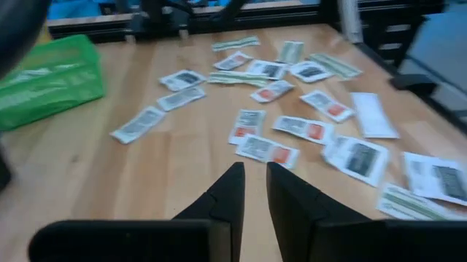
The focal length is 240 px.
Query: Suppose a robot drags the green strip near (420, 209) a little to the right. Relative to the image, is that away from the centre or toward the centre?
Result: away from the centre
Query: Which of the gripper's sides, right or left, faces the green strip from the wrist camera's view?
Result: right
